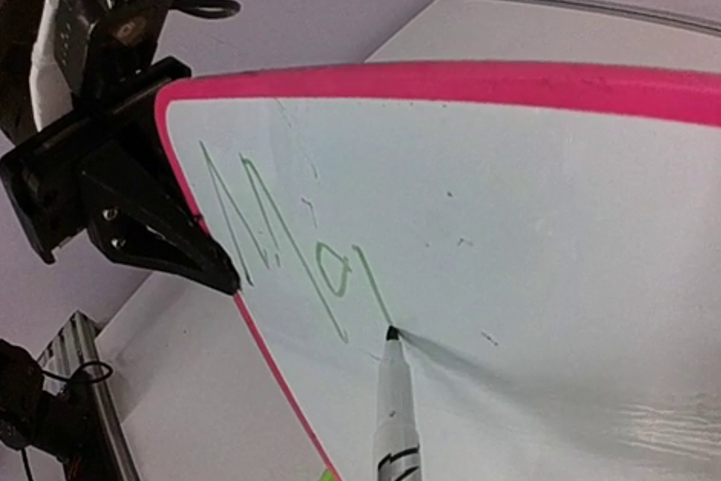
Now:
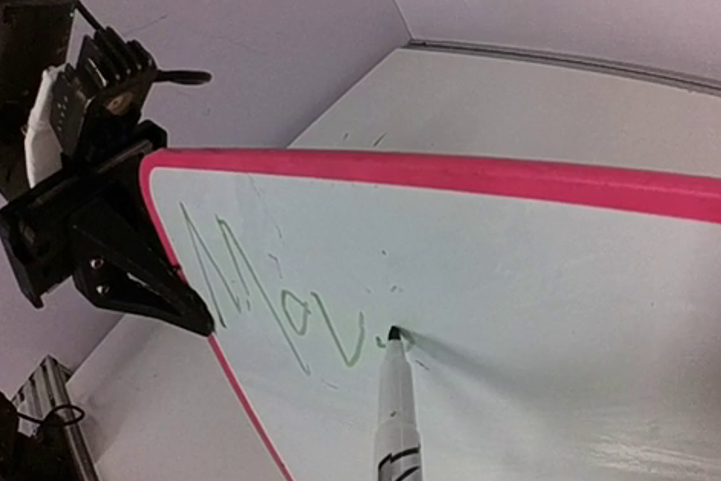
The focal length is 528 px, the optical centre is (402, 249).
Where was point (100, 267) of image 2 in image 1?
[113, 218]
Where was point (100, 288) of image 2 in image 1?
[115, 242]
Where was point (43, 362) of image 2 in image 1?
[72, 317]
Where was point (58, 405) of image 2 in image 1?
[87, 361]
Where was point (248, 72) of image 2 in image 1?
[285, 17]
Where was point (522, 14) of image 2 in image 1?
out of view
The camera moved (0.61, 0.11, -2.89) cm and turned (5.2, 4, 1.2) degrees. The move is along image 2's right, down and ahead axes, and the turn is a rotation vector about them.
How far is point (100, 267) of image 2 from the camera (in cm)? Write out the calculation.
In image 1: (113, 218)
Lens distortion: too large to triangulate
Depth: about 22.2 cm
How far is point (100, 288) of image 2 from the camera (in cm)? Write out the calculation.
In image 1: (115, 242)
Lens distortion: too large to triangulate
Depth: about 23.0 cm
